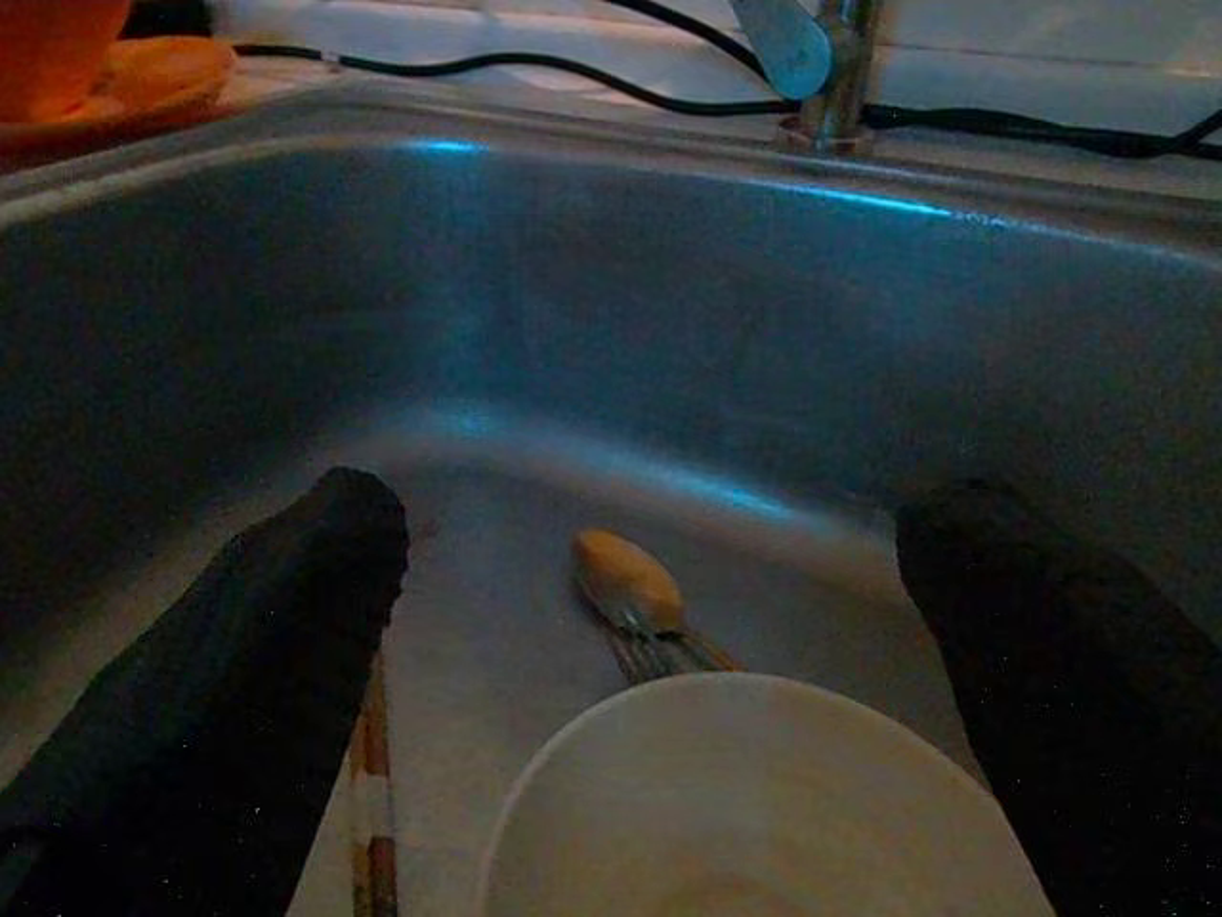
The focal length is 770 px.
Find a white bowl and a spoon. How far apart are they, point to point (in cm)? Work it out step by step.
White bowl: pixel (728, 793), depth ≈ 27.0 cm
Spoon: pixel (621, 577), depth ≈ 35.7 cm
Offset in the image plane ≈ 7.2 cm
Depth offset = 35.7 − 27.0 = 8.7 cm
Straight-line distance = √(offset in the image plane² + depth offset²) = √(7.2² + 8.7²) = 11.3 cm
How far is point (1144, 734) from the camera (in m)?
0.061
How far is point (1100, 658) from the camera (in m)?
0.066
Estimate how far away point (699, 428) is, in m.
0.396
